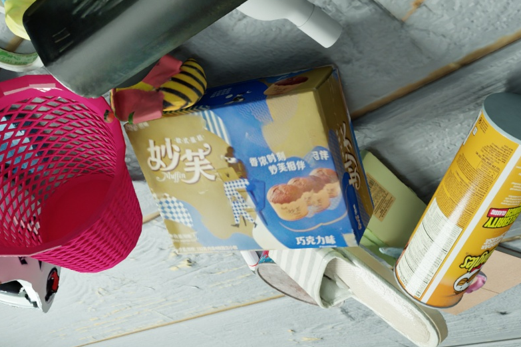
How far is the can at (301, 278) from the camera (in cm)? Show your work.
Edge pixels: (257, 261), (345, 259)
Real size ≈ 12.1 cm
Apparent size = √((345 - 257)² + (261 - 259)²) = 88 px
Focal length ≈ 610 px
Distance = focal length × real size / apparent size = 610 × 12.1 / 88 = 83.9 cm
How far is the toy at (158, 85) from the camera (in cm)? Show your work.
Edge pixels: (118, 119), (200, 66)
Real size ≈ 9.1 cm
Apparent size = √((200 - 118)² + (119 - 66)²) = 98 px
Distance = focal length × real size / apparent size = 610 × 9.1 / 98 = 56.6 cm
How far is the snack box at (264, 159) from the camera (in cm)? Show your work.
Edge pixels: (147, 185), (357, 144)
Real size ≈ 20.7 cm
Apparent size = √((357 - 147)² + (185 - 144)²) = 214 px
Distance = focal length × real size / apparent size = 610 × 20.7 / 214 = 59.0 cm
